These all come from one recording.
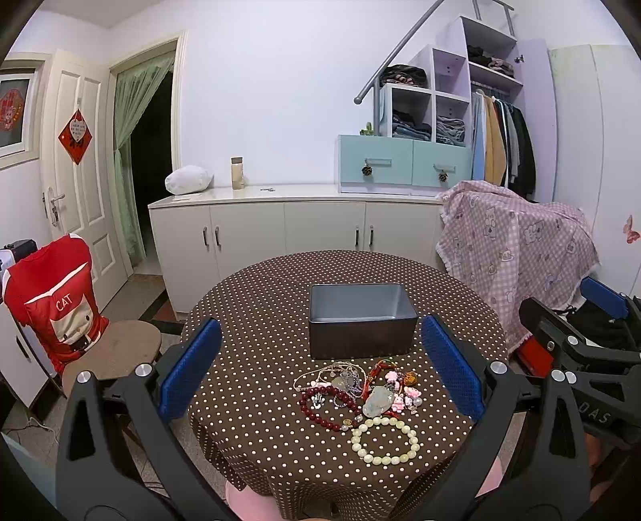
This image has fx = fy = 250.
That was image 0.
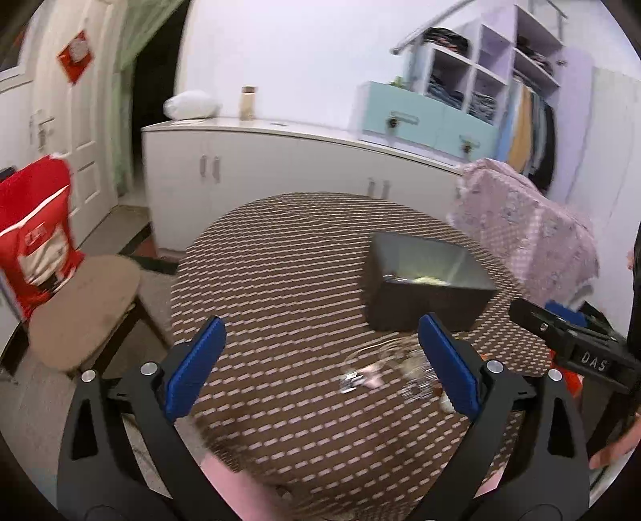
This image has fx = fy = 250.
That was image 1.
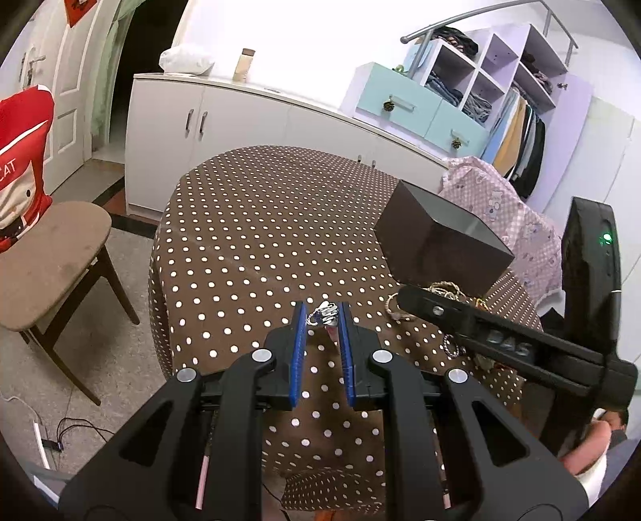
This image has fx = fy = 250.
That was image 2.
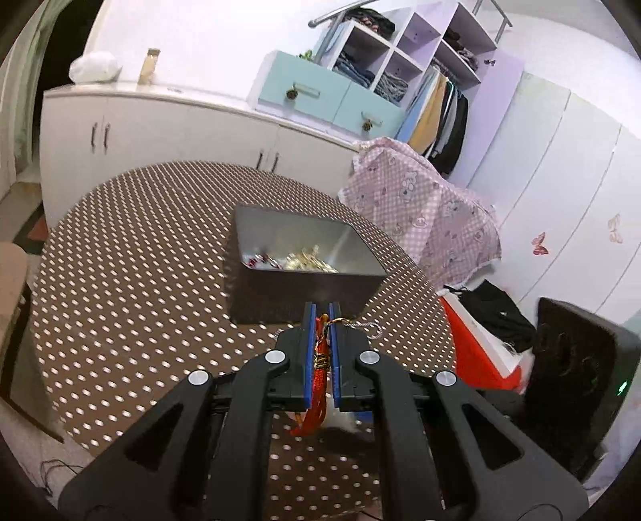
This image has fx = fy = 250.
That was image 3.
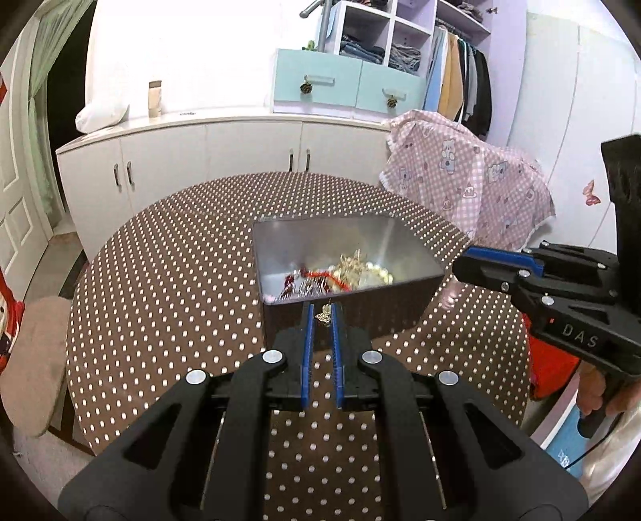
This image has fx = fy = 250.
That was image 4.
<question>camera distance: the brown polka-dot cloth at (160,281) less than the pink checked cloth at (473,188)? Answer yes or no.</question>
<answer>Yes.</answer>
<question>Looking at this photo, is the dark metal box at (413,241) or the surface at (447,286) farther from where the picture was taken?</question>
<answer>The surface at (447,286).</answer>
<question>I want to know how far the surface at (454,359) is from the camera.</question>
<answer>7.3 in.</answer>
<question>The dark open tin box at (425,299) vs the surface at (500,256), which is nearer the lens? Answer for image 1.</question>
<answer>The dark open tin box at (425,299).</answer>
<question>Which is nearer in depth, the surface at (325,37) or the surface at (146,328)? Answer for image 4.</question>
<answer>The surface at (146,328).</answer>
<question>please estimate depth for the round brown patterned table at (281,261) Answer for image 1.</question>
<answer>12.2 in.</answer>
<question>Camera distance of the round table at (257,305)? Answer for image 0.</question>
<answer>17.0 in.</answer>
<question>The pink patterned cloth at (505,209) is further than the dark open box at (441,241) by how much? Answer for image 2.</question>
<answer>22.5 in.</answer>
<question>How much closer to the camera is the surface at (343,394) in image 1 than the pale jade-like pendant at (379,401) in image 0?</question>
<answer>2.3 in.</answer>
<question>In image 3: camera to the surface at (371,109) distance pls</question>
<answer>42.1 in.</answer>
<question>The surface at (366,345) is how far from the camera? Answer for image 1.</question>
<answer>8.7 in.</answer>
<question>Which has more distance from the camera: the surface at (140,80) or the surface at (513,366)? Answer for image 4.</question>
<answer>The surface at (140,80).</answer>
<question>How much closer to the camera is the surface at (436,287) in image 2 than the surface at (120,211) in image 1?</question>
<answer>53.6 in.</answer>
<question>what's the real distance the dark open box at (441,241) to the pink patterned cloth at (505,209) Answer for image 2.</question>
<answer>33.5 in.</answer>
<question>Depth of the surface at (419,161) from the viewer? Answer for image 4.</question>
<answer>37.3 in.</answer>
